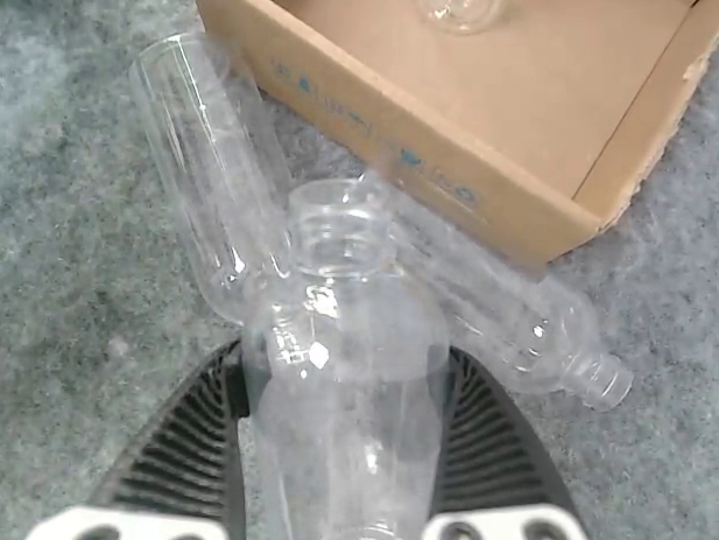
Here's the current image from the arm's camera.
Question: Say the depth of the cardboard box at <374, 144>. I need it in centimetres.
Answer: 19.0 cm.

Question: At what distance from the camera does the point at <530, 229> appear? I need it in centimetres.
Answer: 17.1 cm.

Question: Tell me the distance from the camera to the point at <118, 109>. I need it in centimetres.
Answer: 21.5 cm.

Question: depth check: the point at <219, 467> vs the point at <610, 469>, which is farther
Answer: The point at <610, 469>.

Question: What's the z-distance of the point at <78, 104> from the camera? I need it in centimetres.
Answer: 21.5 cm.

